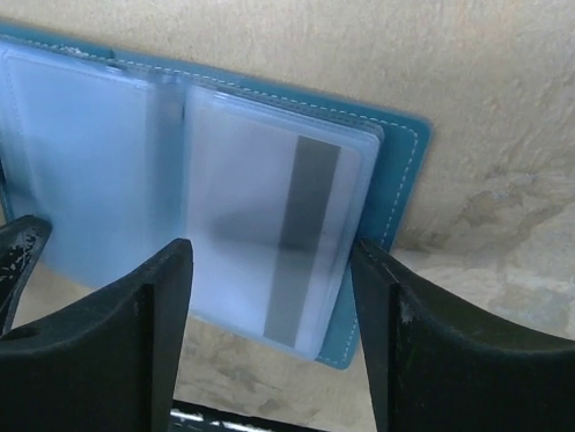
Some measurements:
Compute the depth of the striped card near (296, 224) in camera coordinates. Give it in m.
0.149 m
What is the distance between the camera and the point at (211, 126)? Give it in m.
0.138 m
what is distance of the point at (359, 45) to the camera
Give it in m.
0.126 m
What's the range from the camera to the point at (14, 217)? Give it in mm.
182 mm
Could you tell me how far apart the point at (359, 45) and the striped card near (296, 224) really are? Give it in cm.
5.8 cm
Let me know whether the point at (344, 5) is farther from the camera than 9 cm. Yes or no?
yes
